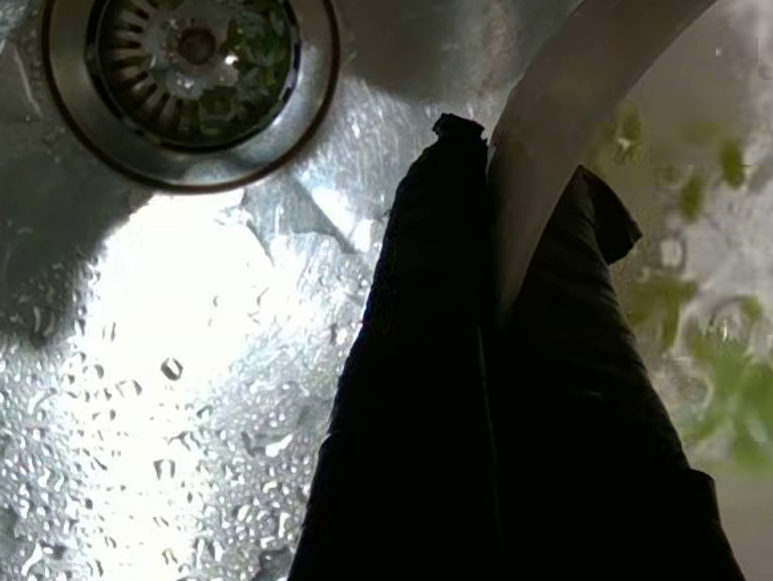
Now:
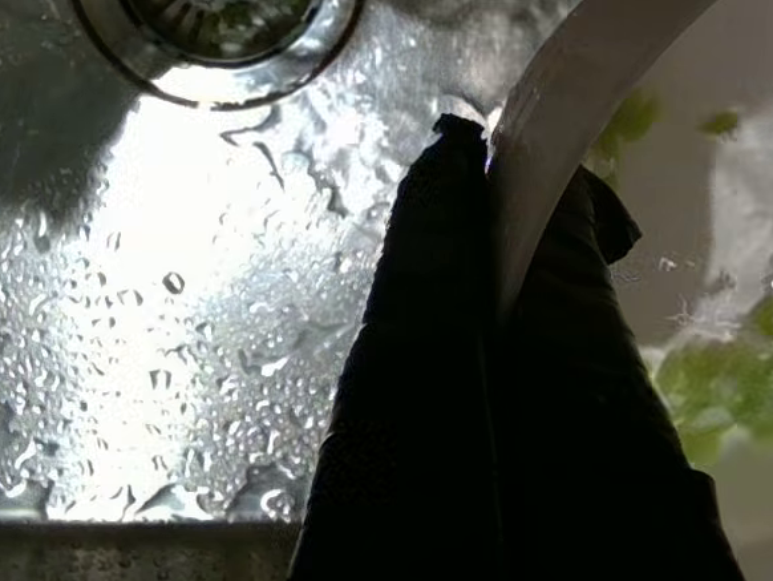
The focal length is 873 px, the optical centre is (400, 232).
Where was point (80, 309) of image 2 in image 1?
[79, 403]
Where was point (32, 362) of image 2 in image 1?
[34, 462]
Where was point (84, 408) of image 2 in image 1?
[89, 506]
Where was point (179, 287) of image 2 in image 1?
[178, 373]
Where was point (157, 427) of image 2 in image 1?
[165, 519]
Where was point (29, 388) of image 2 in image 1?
[33, 490]
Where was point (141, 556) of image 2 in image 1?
out of view
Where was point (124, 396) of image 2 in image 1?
[129, 490]
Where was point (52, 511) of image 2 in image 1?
out of view
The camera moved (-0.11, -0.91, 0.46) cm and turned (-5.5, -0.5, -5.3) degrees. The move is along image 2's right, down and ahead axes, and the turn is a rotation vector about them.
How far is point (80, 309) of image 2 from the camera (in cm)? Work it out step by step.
In image 1: (79, 403)
Lens distortion: small
Without the rotation = (79, 403) rotated by (5.5, 0.5, 5.3) degrees = (81, 288)
Disparity in y = 288 - 309 = -21 px
Pixels from centre = 288 - 232 = 56 px
Depth = (focal length * move down - pixels from centre * move ahead) / disparity = (873 * (-0.91) - 56 * 0.46) / (-21) = (-794.43 - 25.76) / (-21) = -820.19 / (-21) = 39.1 cm
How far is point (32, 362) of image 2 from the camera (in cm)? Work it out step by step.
In image 1: (34, 462)
Lens distortion: small
Without the rotation = (34, 462) rotated by (5.5, 0.5, 5.3) degrees = (34, 340)
Disparity in y = 340 - 362 = -22 px
Pixels from centre = 340 - 232 = 108 px
Depth = (focal length * move down - pixels from centre * move ahead) / disparity = (873 * (-0.91) - 108 * 0.46) / (-22) = (-794.43 - 49.68) / (-22) = -844.11 / (-22) = 38.4 cm
